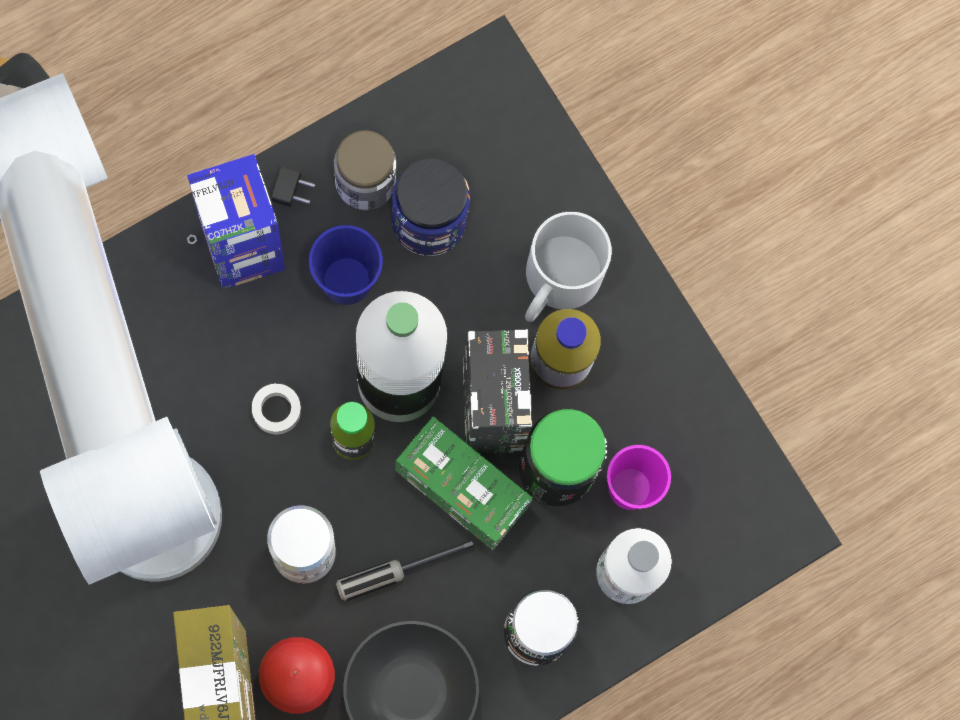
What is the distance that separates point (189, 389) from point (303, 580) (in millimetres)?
242

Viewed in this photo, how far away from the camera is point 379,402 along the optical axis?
237.1 centimetres

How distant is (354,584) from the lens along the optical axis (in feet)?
7.857

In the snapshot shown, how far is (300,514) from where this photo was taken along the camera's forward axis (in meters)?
2.307

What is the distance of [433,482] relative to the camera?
7.788 feet

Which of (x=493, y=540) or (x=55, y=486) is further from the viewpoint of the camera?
(x=493, y=540)

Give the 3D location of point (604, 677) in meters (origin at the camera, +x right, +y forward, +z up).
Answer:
(0.130, 2.410, -0.331)

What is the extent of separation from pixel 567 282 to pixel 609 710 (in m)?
0.964

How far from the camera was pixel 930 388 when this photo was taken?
3370mm

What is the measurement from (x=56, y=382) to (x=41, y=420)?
0.494 metres

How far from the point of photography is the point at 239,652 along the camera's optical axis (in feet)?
7.285

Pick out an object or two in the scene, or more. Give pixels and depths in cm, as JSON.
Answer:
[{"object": "bottle", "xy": [633, 566], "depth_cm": 228.2}]

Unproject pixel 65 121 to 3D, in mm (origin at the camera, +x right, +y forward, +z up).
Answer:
(-369, 2060, 212)

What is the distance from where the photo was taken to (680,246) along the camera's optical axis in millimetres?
3396

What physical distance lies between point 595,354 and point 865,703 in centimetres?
110.9

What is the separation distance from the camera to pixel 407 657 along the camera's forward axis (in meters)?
2.401

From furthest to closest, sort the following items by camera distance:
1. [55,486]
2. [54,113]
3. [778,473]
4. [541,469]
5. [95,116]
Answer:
1. [95,116]
2. [778,473]
3. [541,469]
4. [54,113]
5. [55,486]

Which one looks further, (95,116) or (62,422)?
(95,116)
